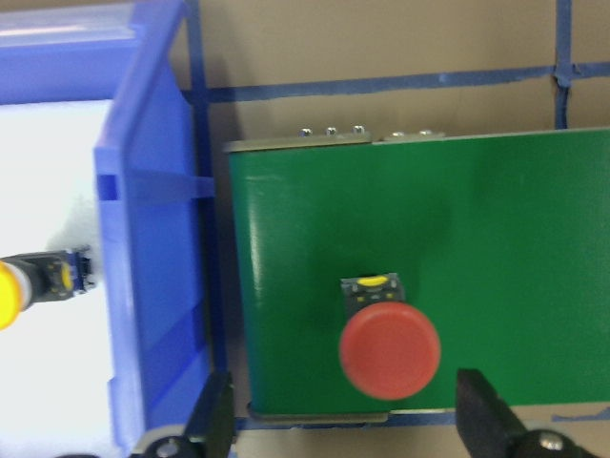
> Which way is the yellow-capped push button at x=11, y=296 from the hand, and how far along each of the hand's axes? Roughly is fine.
17 centimeters left, 2 centimeters up, 7 centimeters forward
